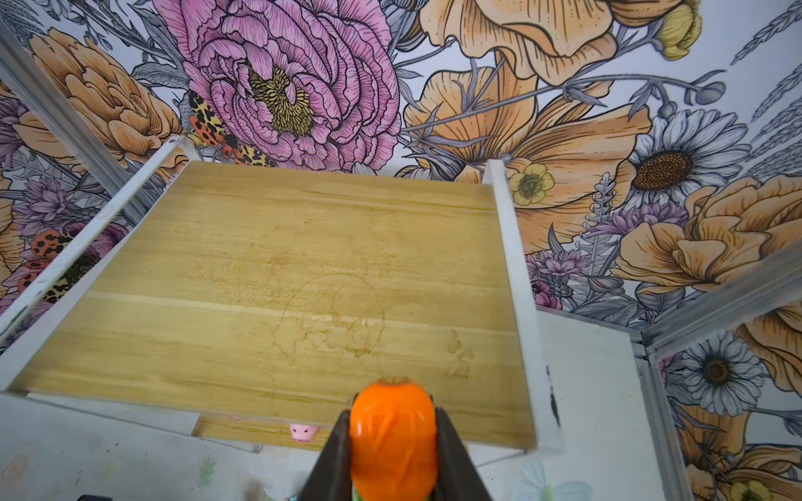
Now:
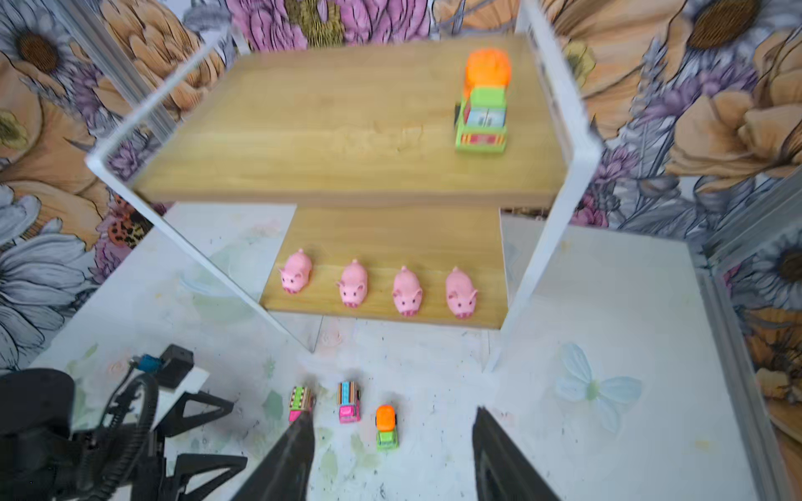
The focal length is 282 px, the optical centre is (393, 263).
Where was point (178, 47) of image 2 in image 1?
[125, 95]
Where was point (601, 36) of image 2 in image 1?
[559, 164]
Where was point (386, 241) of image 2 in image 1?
hidden
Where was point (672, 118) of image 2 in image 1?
[618, 235]
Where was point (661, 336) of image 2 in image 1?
[608, 435]
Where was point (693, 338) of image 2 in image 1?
[635, 437]
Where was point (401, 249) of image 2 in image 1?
hidden
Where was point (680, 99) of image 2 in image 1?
[626, 223]
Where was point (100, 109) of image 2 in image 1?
[21, 149]
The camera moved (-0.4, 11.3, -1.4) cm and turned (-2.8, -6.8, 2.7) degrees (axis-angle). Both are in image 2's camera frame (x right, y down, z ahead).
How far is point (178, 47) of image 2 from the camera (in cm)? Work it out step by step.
Same point in image 1: (125, 95)
Lens distortion: small, but non-square pixels can throw off triangulation
Depth: about 54.1 cm
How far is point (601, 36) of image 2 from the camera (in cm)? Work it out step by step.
Same point in image 1: (559, 164)
Lens distortion: small, but non-square pixels can throw off triangulation
Depth: about 34.7 cm
